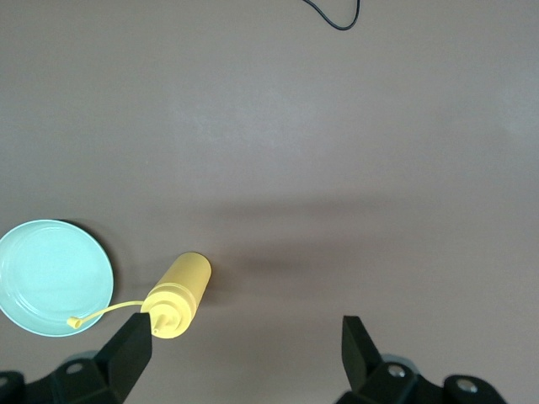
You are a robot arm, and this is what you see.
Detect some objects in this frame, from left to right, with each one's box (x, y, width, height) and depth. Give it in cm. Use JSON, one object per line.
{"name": "light blue plate", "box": [0, 220, 114, 117], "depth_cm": 54.0}
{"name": "yellow squeeze bottle", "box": [67, 252, 144, 86], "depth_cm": 38.9}

